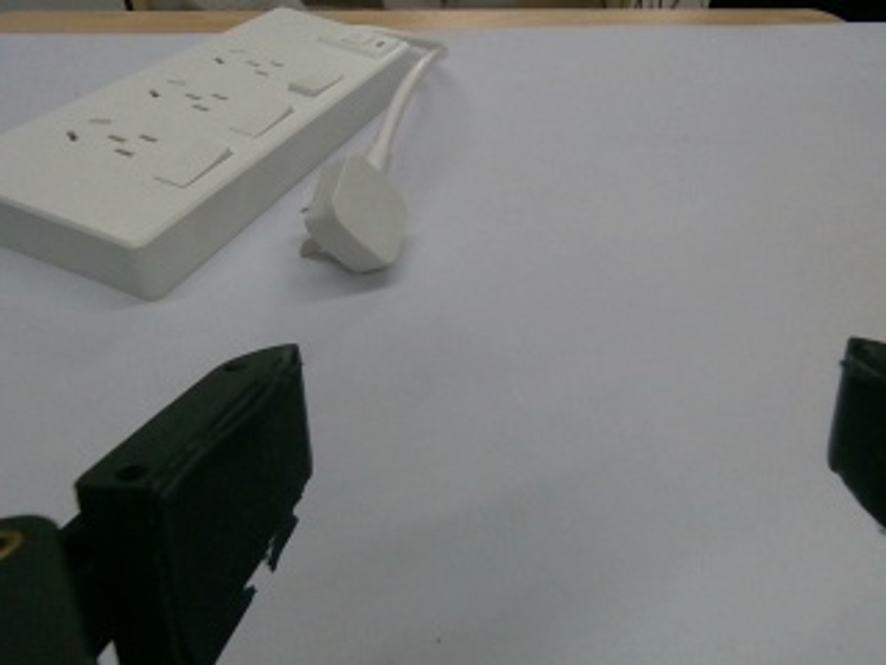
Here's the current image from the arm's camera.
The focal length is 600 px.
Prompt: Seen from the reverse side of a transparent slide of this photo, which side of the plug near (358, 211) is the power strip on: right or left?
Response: right

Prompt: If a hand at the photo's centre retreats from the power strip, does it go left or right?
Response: right

